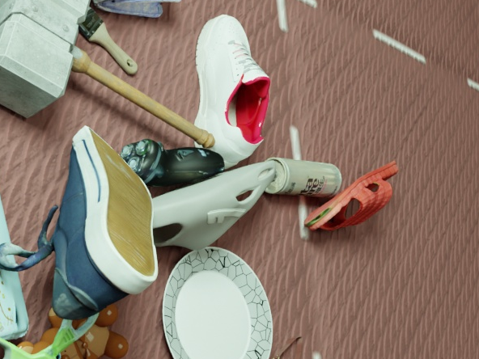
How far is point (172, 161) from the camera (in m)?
0.906
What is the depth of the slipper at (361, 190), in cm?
116.5
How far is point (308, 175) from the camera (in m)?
1.088
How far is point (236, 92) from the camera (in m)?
0.989
